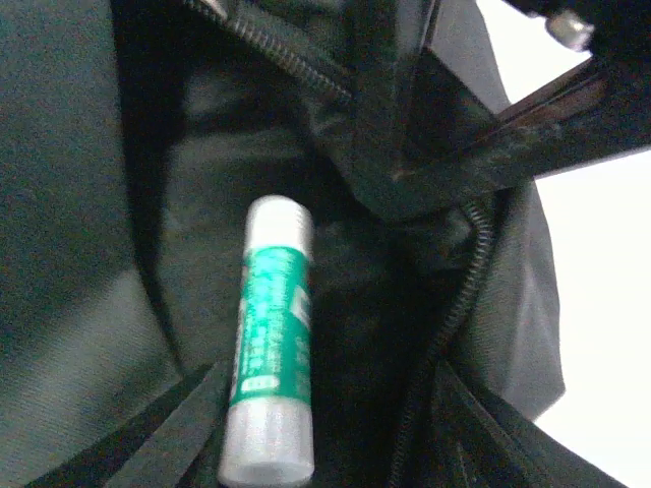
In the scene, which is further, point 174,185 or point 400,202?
point 174,185

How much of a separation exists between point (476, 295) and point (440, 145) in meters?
0.034

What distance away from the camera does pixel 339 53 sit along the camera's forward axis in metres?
0.089

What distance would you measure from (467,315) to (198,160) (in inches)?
3.92

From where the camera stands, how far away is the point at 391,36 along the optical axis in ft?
0.219

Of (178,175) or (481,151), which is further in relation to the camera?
(178,175)

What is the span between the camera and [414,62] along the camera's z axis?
0.076 metres

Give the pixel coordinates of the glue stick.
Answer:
(270,347)

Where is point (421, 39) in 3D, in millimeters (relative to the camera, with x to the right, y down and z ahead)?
(18, -39, 76)

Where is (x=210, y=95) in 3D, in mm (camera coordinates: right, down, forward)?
(-40, -51, 137)

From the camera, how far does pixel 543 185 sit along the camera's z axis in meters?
0.357

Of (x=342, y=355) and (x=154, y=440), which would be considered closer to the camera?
(x=154, y=440)

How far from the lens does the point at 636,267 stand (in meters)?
0.352

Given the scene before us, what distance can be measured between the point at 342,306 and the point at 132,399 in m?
0.065

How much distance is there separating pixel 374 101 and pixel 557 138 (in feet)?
0.111

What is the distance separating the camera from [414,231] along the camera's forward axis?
0.106 metres

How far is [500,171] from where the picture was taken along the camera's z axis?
0.073 metres

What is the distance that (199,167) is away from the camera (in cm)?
13.6
